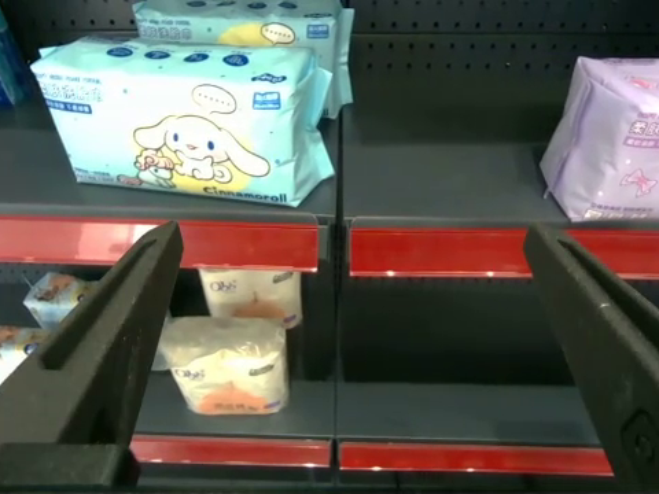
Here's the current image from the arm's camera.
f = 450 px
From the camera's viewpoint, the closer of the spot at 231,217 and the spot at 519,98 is the spot at 231,217.
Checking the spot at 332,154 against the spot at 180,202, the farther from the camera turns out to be the spot at 332,154.
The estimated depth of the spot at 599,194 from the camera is 34.3 cm.
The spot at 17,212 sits 36.6 cm from the camera.
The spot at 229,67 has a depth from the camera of 33.0 cm.
